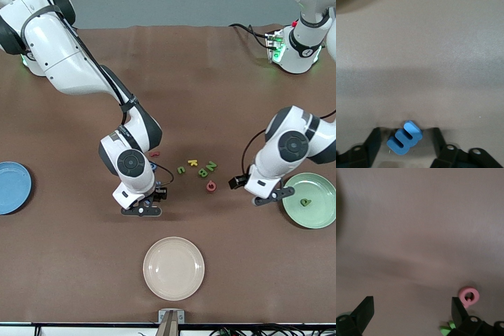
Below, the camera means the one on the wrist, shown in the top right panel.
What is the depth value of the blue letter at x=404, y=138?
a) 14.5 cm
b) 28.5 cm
a
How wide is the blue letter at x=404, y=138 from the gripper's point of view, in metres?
0.024 m
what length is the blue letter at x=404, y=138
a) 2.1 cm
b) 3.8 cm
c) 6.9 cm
b
